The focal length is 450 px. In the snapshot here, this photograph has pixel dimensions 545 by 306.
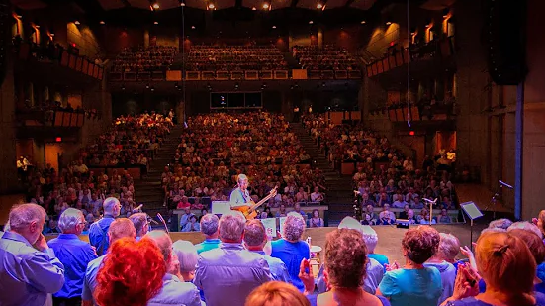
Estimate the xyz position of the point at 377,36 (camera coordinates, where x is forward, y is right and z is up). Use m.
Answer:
(25.26, 5.84, 6.52)

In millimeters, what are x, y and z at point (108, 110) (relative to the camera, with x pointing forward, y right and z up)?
(23298, -8703, 2253)

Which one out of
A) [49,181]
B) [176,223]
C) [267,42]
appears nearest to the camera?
[176,223]

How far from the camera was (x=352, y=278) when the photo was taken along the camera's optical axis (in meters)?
2.03

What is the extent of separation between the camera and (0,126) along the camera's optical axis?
14.1 meters

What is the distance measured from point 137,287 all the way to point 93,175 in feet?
44.9

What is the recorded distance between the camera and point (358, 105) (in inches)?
1046

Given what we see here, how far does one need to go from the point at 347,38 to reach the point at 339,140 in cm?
1219

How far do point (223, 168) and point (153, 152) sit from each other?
483 centimetres

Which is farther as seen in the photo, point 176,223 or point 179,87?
point 179,87

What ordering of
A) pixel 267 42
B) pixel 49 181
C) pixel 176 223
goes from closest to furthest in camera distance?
pixel 176 223
pixel 49 181
pixel 267 42

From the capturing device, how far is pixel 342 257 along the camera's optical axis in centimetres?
205

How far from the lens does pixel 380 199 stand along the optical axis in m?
12.4

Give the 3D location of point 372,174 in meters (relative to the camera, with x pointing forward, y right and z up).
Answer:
(15.55, 3.41, -0.74)

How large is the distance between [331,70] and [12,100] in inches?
610

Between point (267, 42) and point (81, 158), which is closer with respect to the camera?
point (81, 158)

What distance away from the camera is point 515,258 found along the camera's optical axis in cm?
193

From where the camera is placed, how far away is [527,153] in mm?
10554

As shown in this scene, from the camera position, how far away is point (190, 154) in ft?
54.2

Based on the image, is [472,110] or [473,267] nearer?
[473,267]

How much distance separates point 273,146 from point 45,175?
28.1ft

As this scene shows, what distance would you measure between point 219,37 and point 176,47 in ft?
10.2

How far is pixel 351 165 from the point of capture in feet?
54.7
